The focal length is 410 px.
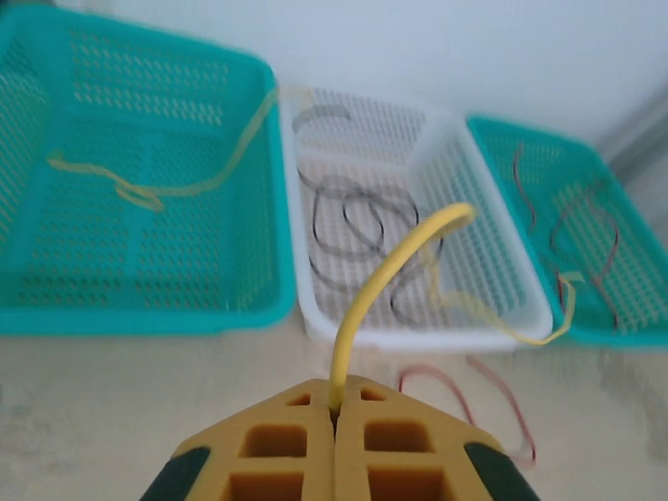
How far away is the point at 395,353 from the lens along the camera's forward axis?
1.453ft

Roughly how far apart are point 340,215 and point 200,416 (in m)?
0.28

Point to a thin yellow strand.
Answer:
(137, 193)

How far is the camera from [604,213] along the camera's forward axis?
0.62 meters

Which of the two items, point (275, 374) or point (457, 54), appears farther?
point (457, 54)

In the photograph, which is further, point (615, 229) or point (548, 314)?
point (615, 229)

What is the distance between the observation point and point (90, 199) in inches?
16.35

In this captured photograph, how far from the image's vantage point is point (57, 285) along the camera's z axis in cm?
35.9

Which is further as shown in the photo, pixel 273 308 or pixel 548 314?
pixel 548 314

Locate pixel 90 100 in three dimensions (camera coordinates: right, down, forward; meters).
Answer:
(-0.282, -0.173, 0.474)

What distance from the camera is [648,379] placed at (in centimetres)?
55.7

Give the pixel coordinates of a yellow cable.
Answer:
[386, 272]

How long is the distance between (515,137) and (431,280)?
0.934 feet

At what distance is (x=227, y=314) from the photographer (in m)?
0.29

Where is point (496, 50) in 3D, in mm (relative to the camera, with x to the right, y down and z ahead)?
(259, -306, 626)

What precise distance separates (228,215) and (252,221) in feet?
0.23

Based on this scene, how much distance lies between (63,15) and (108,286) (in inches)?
11.15

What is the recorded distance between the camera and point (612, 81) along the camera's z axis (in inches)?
28.06

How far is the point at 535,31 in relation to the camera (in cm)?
60.9
